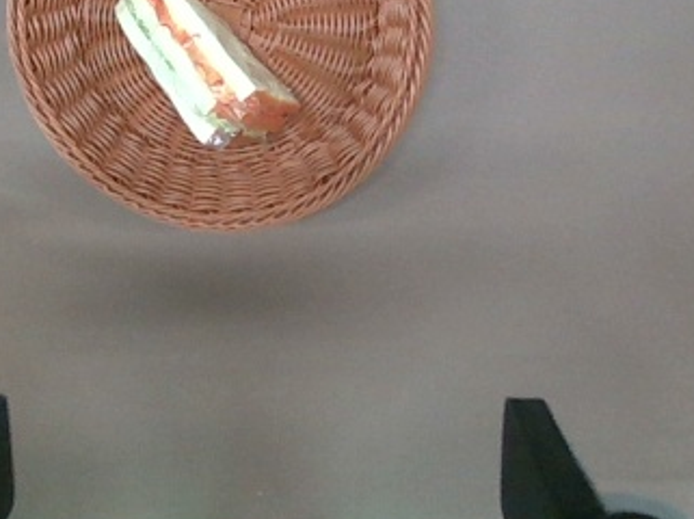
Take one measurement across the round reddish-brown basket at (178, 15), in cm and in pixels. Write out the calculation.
Physical size ~ 29.0 cm
Edge pixels: (9, 15), (431, 15)
Apparent size = 431 - 9 = 422 px
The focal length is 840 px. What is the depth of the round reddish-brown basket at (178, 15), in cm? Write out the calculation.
Distance from the camera = focal length * physical size / apparent size = 840 * 29.0 / 422 = 57.7 cm
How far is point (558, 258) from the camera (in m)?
0.663
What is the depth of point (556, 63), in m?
0.629
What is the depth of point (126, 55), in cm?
62.1
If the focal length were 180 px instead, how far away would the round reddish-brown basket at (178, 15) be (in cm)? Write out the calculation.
Distance from the camera = focal length * physical size / apparent size = 180 * 29.0 / 422 = 12.4 cm
